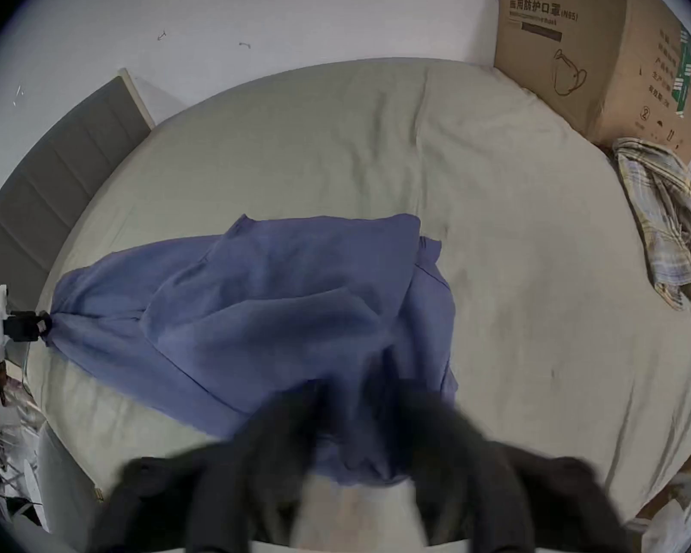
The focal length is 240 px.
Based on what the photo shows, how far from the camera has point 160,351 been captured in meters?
0.195

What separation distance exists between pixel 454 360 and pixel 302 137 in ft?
1.138

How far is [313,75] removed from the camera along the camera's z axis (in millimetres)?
567

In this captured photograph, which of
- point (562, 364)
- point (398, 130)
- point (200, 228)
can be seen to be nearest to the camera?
point (562, 364)

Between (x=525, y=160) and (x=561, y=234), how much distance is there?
0.441ft

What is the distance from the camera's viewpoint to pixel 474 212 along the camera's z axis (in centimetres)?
20.8

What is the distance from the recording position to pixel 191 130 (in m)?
0.495

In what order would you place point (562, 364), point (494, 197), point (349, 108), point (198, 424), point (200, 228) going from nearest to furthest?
point (562, 364) → point (198, 424) → point (494, 197) → point (200, 228) → point (349, 108)

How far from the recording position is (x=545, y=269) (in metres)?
0.167

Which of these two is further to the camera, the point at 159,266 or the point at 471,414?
the point at 159,266

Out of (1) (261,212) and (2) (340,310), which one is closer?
(2) (340,310)

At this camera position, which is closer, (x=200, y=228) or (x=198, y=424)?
(x=198, y=424)

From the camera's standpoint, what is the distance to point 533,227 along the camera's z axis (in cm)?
19.0

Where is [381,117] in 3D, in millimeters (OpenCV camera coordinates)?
(54, -251, 329)

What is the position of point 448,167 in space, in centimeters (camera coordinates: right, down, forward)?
(11.7, -12.6, 24.5)

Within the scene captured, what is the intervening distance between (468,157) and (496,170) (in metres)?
0.038

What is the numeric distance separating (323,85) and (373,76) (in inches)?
5.07

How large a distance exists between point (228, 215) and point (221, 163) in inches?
5.67

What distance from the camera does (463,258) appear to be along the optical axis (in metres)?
0.185

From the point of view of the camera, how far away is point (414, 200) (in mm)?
221

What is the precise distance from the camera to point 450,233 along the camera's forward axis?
0.198 metres

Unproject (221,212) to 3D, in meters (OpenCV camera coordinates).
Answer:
(-0.148, -0.077, 0.261)

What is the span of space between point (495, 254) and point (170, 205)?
1.377 ft
